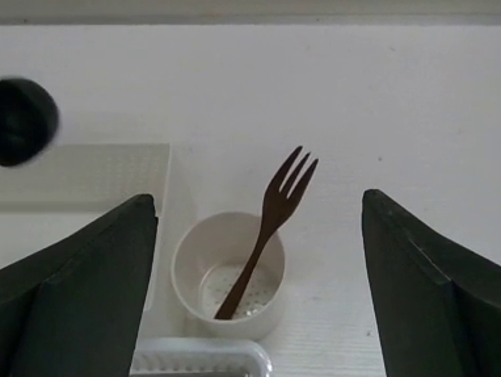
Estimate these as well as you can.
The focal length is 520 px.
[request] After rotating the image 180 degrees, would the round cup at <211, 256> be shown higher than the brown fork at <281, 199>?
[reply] yes
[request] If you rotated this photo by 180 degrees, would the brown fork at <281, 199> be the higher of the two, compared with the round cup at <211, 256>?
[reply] no
